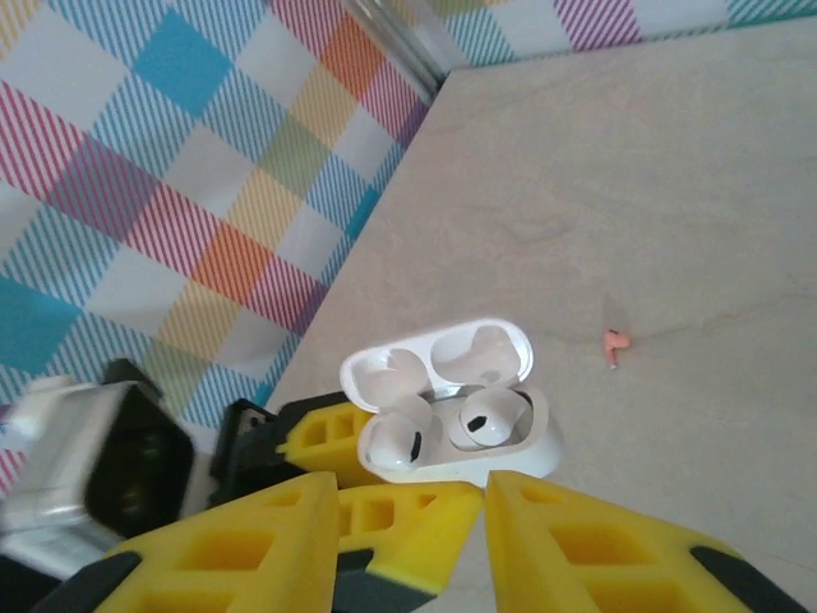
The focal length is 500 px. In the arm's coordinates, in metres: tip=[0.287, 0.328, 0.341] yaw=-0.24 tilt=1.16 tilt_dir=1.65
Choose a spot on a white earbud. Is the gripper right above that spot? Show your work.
White earbud: at (492, 411)
Spot straight below the gripper: (719, 603)
Offset right in the picture ≈ 0.003 m
Offset up in the picture ≈ 0.027 m
Picture right, in the arm's axes = (cos(yaw), sin(yaw)) = (cos(-0.24), sin(-0.24)) = (0.971, -0.238)
Picture up, in the arm's axes = (-sin(yaw), cos(yaw)) = (0.238, 0.971)
Move = offset right · picture right + offset up · picture up = 0.003 · (0.971, -0.238) + 0.027 · (0.238, 0.971) = (0.009, 0.026) m
Goal = tip + move = (0.287, 0.328) + (0.009, 0.026) = (0.296, 0.354) m
Distance to move = √(0.009² + 0.026²) = 0.028 m
Lined up (within 0.02 m)? 0.028 ≥ 0.02, so no
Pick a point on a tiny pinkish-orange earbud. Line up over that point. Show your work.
Tiny pinkish-orange earbud: at (614, 339)
Spot straight below the gripper: (719, 603)
Offset right in the picture ≈ -0.014 m
Offset up in the picture ≈ 0.190 m
Picture right, in the arm's axes = (cos(yaw), sin(yaw)) = (cos(-0.24), sin(-0.24)) = (0.971, -0.238)
Picture up, in the arm's axes = (-sin(yaw), cos(yaw)) = (0.238, 0.971)
Move = offset right · picture right + offset up · picture up = -0.014 · (0.971, -0.238) + 0.190 · (0.238, 0.971) = (0.032, 0.188) m
Goal = tip + move = (0.287, 0.328) + (0.032, 0.188) = (0.319, 0.516) m
Distance to move = √(0.032² + 0.188²) = 0.191 m
Lined up before the move (within 0.02 m)? 0.191 ≥ 0.02, so no
